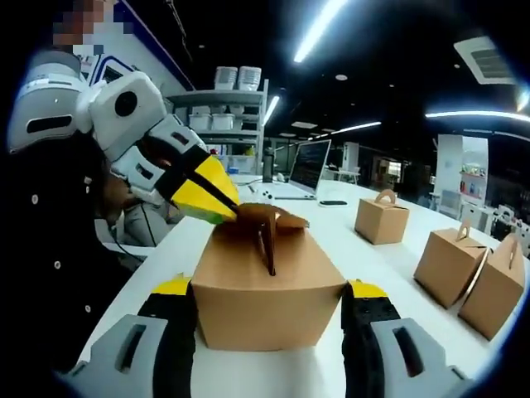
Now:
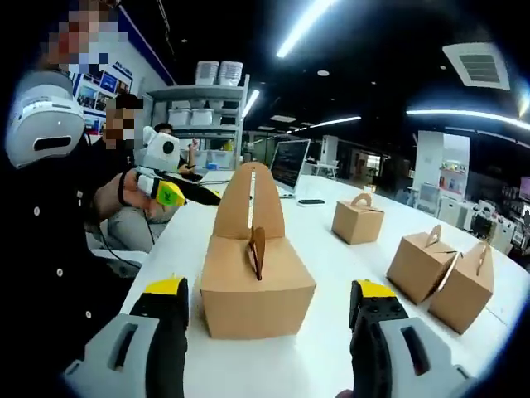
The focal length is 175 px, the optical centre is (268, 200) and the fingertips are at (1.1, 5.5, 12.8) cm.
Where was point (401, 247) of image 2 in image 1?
[429, 243]
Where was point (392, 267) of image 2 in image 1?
[419, 267]
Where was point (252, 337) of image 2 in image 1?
[260, 347]
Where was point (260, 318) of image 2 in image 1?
[271, 324]
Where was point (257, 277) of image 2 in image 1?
[269, 271]
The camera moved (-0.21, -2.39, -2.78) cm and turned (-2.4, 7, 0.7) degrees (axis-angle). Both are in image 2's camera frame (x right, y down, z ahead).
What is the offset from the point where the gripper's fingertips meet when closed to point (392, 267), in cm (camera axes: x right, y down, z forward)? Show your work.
Match in image 1: (419, 267)
Lens distortion: too large to triangulate
Estimated depth ~ 23.8 cm
Right of the camera ~ 22.1 cm
Down from the camera ~ 11.9 cm
From the fingertips = (right, down, depth) - fingertips = (22.1, 11.9, 23.8) - (1.1, 5.5, 12.8) = (21.0, 6.4, 11.0) cm
If I closed now, would that point be between the fingertips? no
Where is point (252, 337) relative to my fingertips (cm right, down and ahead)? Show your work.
Match in image 1: (260, 347)
Lens distortion: too large to triangulate
Estimated depth ~ 14.2 cm
Right of the camera ~ -1.7 cm
Down from the camera ~ 14.3 cm
From the fingertips = (right, down, depth) - fingertips = (-1.7, 14.3, 14.2) - (1.1, 5.5, 12.8) = (-2.8, 8.8, 1.4) cm
If I closed now, would that point be between the fingertips? no
